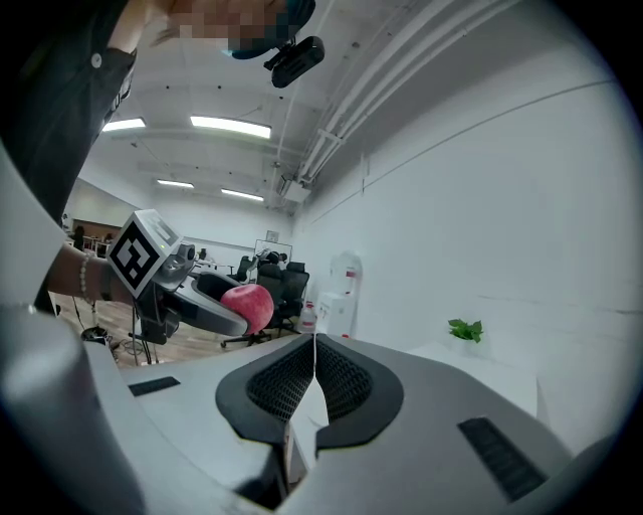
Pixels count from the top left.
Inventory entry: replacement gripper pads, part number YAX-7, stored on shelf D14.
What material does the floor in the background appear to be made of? The floor appears to be made of wood or a wood-look material.
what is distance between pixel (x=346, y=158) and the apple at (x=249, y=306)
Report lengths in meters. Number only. 2.71
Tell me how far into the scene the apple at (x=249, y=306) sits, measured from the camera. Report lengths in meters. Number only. 0.17
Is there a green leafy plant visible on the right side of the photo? Yes, a green leafy plant is visible on the right side.
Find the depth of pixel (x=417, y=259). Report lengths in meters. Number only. 0.97
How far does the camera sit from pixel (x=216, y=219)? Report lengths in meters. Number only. 4.02
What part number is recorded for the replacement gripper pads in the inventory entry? Part number YAX-7
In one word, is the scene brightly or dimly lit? Brightly
